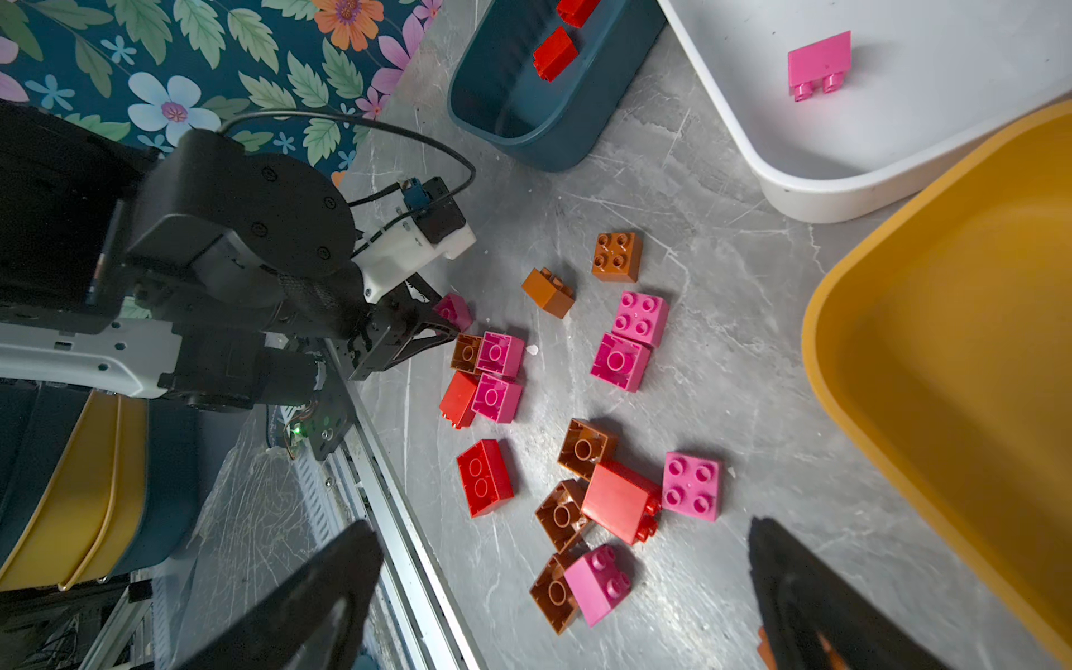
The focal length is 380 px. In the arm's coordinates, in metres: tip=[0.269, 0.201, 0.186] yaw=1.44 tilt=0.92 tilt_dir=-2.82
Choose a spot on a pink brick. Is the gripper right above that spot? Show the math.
Pink brick: at (690, 475)
Where the gripper would land: (691, 500)
Gap right in the picture ≈ 0.001 m
Gap up in the picture ≈ 0.013 m
Picture right, in the arm's axes = (cos(yaw), sin(yaw)) = (cos(1.44), sin(1.44)) = (0.130, 0.991)
Picture up, in the arm's axes = (-sin(yaw), cos(yaw)) = (-0.991, 0.130)
Move = gap right × picture right + gap up × picture up = 0.001 × (0.130, 0.991) + 0.013 × (-0.991, 0.130) = (-0.013, 0.003) m
Goal = tip + move = (0.269, 0.201) + (-0.013, 0.003) = (0.256, 0.204) m
Distance to move = √((-0.013)² + 0.003²) = 0.013 m
Lined up (within 0.02 m)? 0.013 < 0.02, so yes
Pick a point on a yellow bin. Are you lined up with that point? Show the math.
Yellow bin: at (939, 317)
Where the gripper would land: (691, 500)
Gap right in the picture ≈ 0.134 m
Gap up in the picture ≈ 0.087 m
Picture right, in the arm's axes = (cos(yaw), sin(yaw)) = (cos(1.44), sin(1.44)) = (0.130, 0.991)
Picture up, in the arm's axes = (-sin(yaw), cos(yaw)) = (-0.991, 0.130)
Move = gap right × picture right + gap up × picture up = 0.134 × (0.130, 0.991) + 0.087 × (-0.991, 0.130) = (-0.069, 0.144) m
Goal = tip + move = (0.269, 0.201) + (-0.069, 0.144) = (0.200, 0.345) m
Distance to move = √((-0.069)² + 0.144²) = 0.160 m
Lined up (within 0.02 m)? 0.160 ≥ 0.02, so no
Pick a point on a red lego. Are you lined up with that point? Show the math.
Red lego: at (486, 478)
Where the gripper would land: (691, 500)
Gap right in the picture ≈ -0.158 m
Gap up in the picture ≈ 0.008 m
Picture right, in the arm's axes = (cos(yaw), sin(yaw)) = (cos(1.44), sin(1.44)) = (0.130, 0.991)
Picture up, in the arm's axes = (-sin(yaw), cos(yaw)) = (-0.991, 0.130)
Move = gap right × picture right + gap up × picture up = -0.158 × (0.130, 0.991) + 0.008 × (-0.991, 0.130) = (-0.028, -0.156) m
Goal = tip + move = (0.269, 0.201) + (-0.028, -0.156) = (0.241, 0.045) m
Distance to move = √((-0.028)² + (-0.156)²) = 0.158 m
Lined up (within 0.02 m)? 0.158 ≥ 0.02, so no
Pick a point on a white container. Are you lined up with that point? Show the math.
White container: at (958, 66)
Where the gripper would land: (691, 500)
Gap right in the picture ≈ 0.174 m
Gap up in the picture ≈ 0.225 m
Picture right, in the arm's axes = (cos(yaw), sin(yaw)) = (cos(1.44), sin(1.44)) = (0.130, 0.991)
Picture up, in the arm's axes = (-sin(yaw), cos(yaw)) = (-0.991, 0.130)
Move = gap right × picture right + gap up × picture up = 0.174 × (0.130, 0.991) + 0.225 × (-0.991, 0.130) = (-0.200, 0.202) m
Goal = tip + move = (0.269, 0.201) + (-0.200, 0.202) = (0.069, 0.403) m
Distance to move = √((-0.200)² + 0.202²) = 0.284 m
Lined up (within 0.02 m)? 0.284 ≥ 0.02, so no
